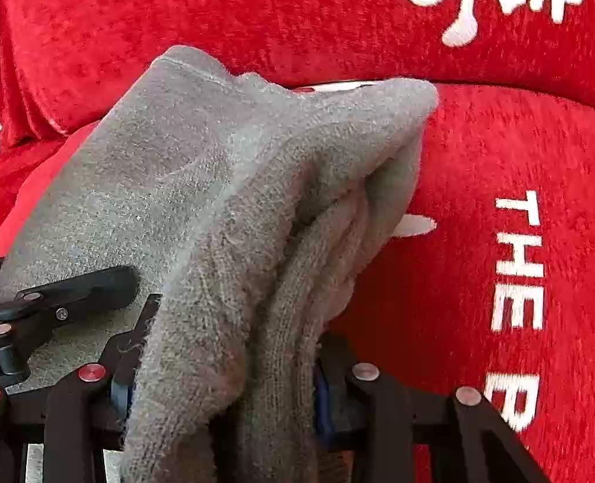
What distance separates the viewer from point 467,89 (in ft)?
0.937

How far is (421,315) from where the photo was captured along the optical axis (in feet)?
0.608

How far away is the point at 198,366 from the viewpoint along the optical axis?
7.5 cm

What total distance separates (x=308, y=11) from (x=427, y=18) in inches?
3.75

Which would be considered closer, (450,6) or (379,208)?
(379,208)

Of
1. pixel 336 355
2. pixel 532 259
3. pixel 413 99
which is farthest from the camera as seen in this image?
pixel 532 259

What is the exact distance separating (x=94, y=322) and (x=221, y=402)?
0.091m

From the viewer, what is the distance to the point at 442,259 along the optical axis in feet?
0.658

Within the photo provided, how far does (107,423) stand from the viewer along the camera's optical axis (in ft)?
0.211

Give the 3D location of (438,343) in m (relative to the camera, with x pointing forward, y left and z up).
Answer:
(0.174, -0.076, -0.054)

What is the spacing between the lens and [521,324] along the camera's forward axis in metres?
0.167

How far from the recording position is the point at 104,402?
6.9cm

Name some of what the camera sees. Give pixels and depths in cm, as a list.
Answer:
- grey garment (207, 178): 16.4 cm

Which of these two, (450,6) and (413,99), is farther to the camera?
(450,6)

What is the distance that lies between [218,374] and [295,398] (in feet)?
0.071

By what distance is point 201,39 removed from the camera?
0.277 metres

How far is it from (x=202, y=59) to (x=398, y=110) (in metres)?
0.167

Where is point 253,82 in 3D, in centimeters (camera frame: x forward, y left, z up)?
(23.8, 2.9, 11.4)
